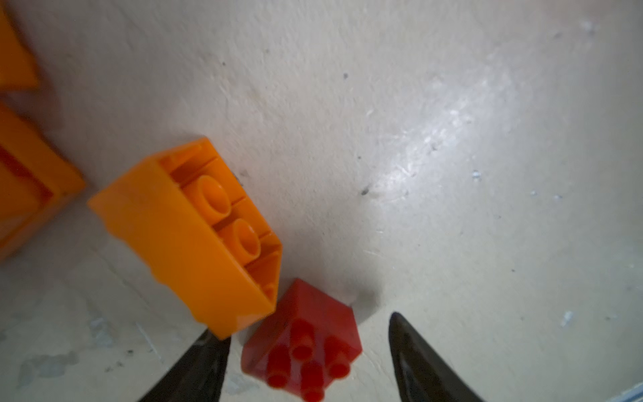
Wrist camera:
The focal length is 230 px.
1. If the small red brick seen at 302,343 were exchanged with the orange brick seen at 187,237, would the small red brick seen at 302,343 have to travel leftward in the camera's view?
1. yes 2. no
1. yes
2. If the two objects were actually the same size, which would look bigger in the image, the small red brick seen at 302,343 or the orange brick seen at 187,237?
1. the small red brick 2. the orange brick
2. the orange brick
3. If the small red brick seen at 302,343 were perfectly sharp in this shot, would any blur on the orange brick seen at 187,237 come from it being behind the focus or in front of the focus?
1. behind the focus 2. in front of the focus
2. in front of the focus
